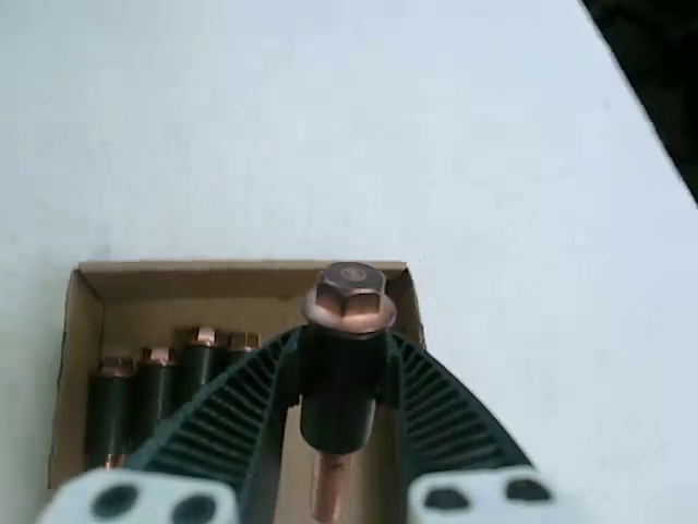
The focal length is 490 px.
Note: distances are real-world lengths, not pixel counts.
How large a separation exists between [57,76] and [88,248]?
0.13 meters

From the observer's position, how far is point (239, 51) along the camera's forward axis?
363 mm

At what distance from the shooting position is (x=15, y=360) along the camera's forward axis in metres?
0.25

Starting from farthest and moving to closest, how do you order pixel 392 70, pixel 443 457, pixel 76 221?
1. pixel 392 70
2. pixel 76 221
3. pixel 443 457

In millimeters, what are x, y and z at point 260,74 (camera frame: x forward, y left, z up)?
(358, 72, 136)

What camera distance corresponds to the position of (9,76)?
1.019 feet

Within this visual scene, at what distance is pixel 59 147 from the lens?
29.8 cm

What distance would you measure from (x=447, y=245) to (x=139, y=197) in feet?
0.66

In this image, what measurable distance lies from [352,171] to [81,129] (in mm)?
173

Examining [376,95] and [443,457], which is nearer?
[443,457]

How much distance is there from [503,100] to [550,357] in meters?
0.21

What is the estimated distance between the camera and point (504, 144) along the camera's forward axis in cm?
39.0

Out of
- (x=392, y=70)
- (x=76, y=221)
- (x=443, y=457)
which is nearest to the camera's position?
(x=443, y=457)

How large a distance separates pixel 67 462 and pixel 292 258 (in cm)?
15.4

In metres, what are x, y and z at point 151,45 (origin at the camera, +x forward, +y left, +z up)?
(0.348, 0.146, 0.153)

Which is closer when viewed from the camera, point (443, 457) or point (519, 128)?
point (443, 457)

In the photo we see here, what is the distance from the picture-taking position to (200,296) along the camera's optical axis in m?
0.28

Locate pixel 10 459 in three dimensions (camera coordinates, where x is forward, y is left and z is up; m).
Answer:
(0.230, 0.164, -0.093)

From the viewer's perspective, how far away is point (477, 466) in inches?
3.27

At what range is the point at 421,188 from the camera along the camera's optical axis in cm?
35.0

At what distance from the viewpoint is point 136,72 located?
33.5 cm

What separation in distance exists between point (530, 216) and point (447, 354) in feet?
0.43

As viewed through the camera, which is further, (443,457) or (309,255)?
(309,255)
